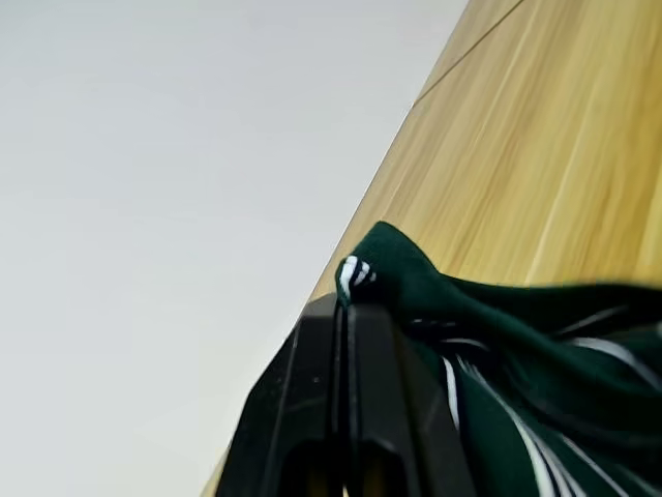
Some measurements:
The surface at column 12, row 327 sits 63.5 centimetres from the camera.
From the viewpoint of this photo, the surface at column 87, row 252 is 69.4 centimetres away.
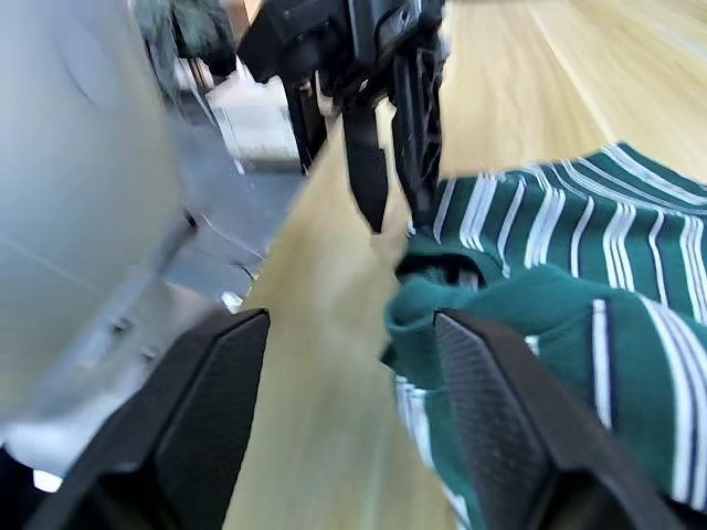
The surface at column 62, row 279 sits 12.0 centimetres from the camera.
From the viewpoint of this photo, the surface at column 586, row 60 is 41.5 centimetres away.
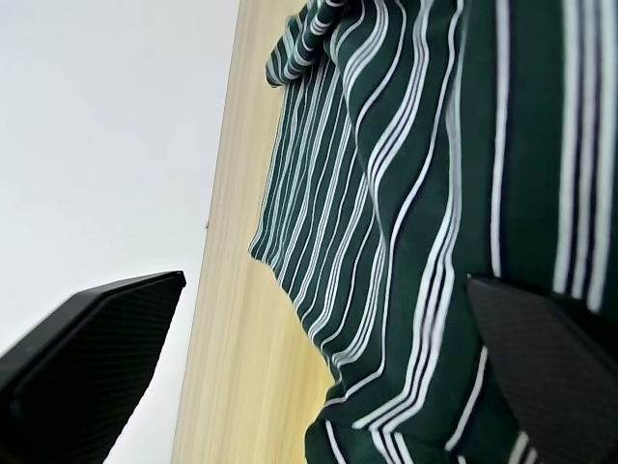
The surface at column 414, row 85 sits 10.7 centimetres from the camera.
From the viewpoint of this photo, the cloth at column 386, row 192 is 10.8 centimetres away.
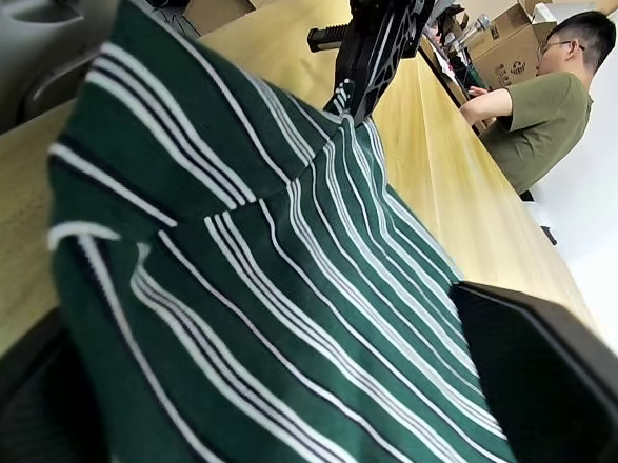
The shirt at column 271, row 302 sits 12.8 centimetres from the camera.
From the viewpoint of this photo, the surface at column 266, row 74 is 22.5 centimetres away.
